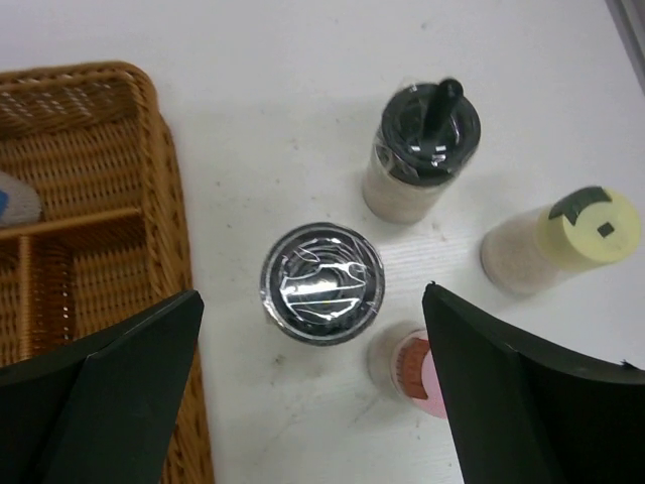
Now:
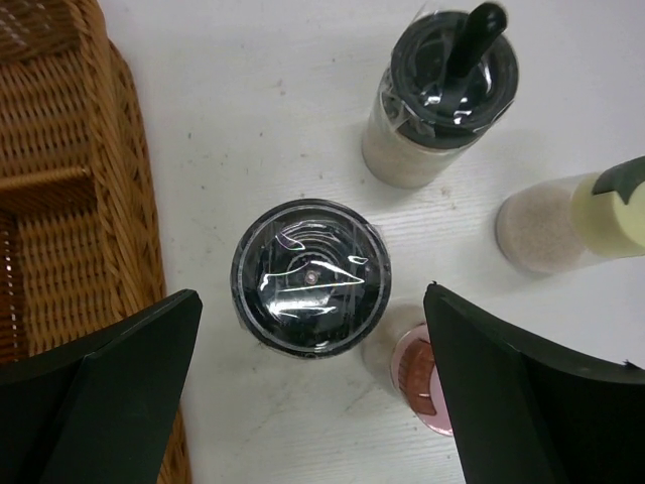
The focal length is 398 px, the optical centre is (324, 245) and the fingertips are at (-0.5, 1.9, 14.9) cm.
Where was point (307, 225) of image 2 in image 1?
[319, 243]
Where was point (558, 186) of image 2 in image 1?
[527, 216]
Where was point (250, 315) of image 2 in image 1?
[275, 312]
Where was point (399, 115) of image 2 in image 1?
[389, 160]
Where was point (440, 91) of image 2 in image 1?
[420, 142]
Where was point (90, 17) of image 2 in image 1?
[146, 93]
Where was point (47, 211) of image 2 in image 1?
[99, 247]
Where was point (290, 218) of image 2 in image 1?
[306, 237]
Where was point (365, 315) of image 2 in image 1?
[365, 310]
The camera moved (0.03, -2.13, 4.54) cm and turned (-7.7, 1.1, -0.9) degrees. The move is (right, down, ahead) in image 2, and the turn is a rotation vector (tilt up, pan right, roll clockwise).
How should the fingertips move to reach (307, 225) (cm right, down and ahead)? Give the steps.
Same point in image 1: (319, 243)
Lens distortion: small
Corrected for the turn = (319, 243) rotated by (7.7, -1.1, 0.9) degrees = (312, 189)
Shift in y = 189 - 225 = -36 px
Pixels from centre = 189 - 245 = -56 px
Depth = (focal length * move down - pixels from centre * move ahead) / shift = (398 * (-2.13) - (-56) * 4.54) / (-36) = (-847.74 - (-254.24)) / (-36) = -593.5 / (-36) = 16.5 cm
Right of the camera = (x - centre x) * depth / focal length = (307 - 324) * 16.5 / 398 = -0.7 cm
Down from the camera = (y - centre y) * depth / focal length = (225 - 245) * 16.5 / 398 = -0.8 cm
Offset = (right, down, depth) - fingertips = (-0.7, -0.8, 16.5) - (-0.5, 1.9, 14.9) = (-0.2, -2.7, 1.6) cm
Between the fingers? no
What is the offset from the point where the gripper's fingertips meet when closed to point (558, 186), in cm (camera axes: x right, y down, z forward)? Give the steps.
Same point in image 1: (527, 216)
Lens distortion: small
Corrected for the turn = (527, 216) rotated by (7.7, -1.1, 0.9) degrees = (522, 165)
Shift in x = 522 - 558 = -36 px
Pixels from centre = 522 - 324 = 198 px
Depth = (focal length * move right - pixels from centre * move ahead) / shift = (398 * 0.03 - 198 * 4.54) / (-36) = (11.94 - 898.92) / (-36) = -886.98 / (-36) = 24.6 cm
Right of the camera: about 14.7 cm
Down from the camera: about -3.7 cm
Offset = (right, down, depth) - fingertips = (14.7, -3.7, 24.6) - (-0.5, 1.9, 14.9) = (15.2, -5.6, 9.7) cm
Between the fingers? no
